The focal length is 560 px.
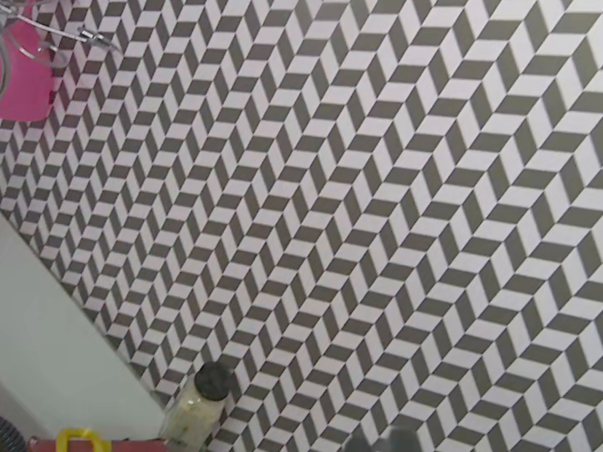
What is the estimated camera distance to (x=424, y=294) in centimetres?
56.3

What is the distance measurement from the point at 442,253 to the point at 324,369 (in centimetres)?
19.2

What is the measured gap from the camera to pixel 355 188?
56.9 cm

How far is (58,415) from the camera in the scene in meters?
0.719

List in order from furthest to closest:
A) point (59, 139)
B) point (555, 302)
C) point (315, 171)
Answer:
point (59, 139)
point (315, 171)
point (555, 302)

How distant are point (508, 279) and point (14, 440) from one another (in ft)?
1.457

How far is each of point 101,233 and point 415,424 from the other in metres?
0.452

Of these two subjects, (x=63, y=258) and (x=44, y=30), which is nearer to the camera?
(x=44, y=30)

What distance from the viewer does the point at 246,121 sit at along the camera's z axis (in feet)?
2.009

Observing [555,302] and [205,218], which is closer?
[555,302]

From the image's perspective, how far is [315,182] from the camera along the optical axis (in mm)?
590

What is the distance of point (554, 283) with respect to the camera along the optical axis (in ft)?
1.633

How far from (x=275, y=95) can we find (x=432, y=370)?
30.7 centimetres

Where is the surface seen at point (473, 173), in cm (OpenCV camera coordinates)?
(16.0, -4.7, 50.6)

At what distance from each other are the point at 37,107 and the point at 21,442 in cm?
41.2

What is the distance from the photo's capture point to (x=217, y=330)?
70.7 cm

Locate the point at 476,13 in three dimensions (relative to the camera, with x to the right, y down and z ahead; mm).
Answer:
(156, -176, 467)

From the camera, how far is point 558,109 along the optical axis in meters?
0.456

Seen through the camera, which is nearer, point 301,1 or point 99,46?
point 301,1

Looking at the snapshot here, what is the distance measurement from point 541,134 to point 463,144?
0.224ft

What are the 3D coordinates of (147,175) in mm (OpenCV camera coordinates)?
(-188, -62, 704)

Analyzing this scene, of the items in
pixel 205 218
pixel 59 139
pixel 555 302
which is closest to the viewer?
pixel 555 302

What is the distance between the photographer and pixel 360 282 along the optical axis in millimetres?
594
